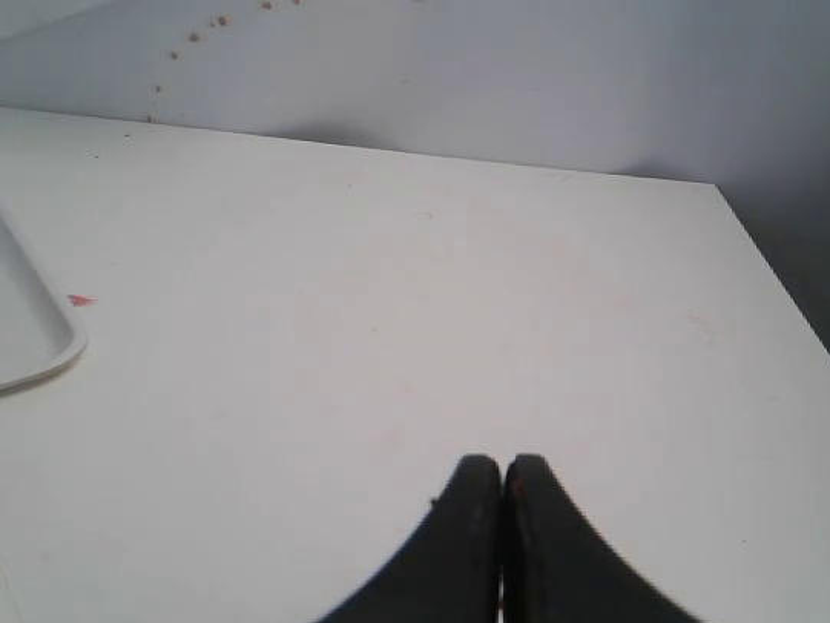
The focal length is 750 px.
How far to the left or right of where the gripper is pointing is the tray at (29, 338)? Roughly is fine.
left: 24 centimeters
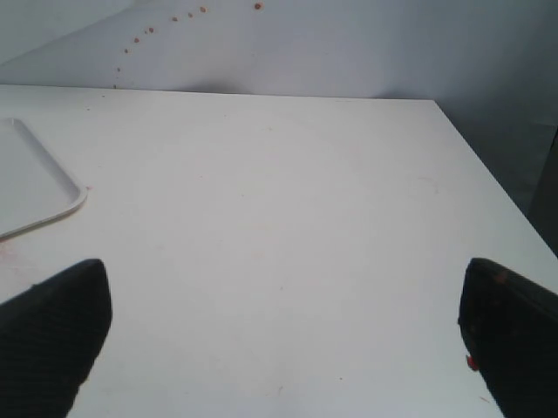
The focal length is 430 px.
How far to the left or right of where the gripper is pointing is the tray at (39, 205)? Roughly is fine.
left: 24 centimeters
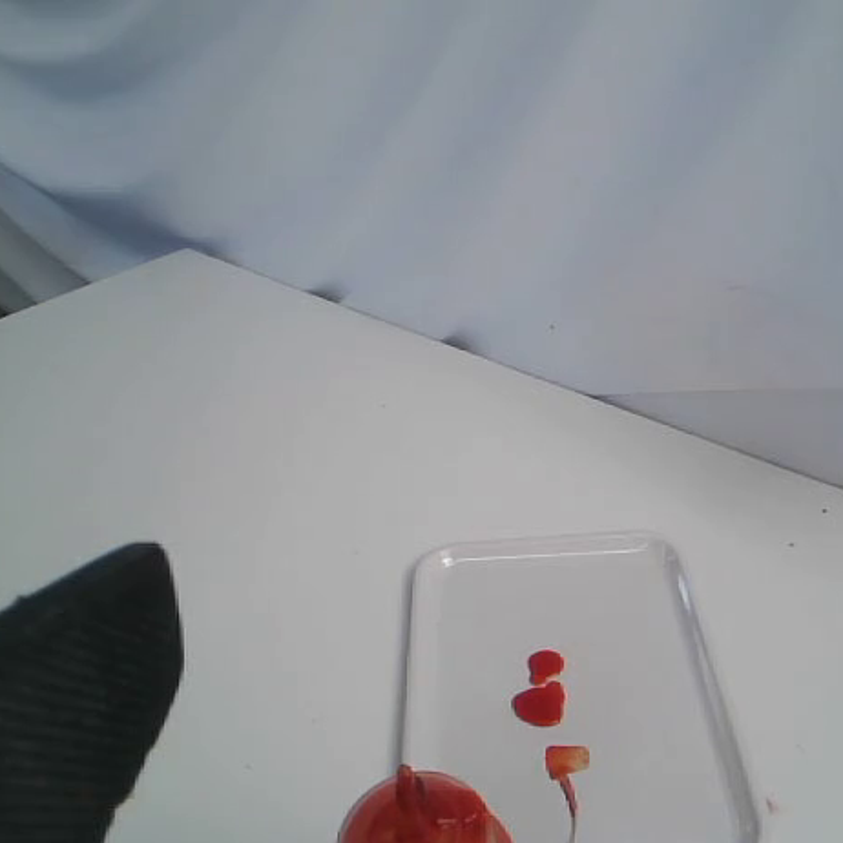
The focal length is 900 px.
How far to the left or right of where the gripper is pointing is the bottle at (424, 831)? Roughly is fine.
left: 3 centimeters
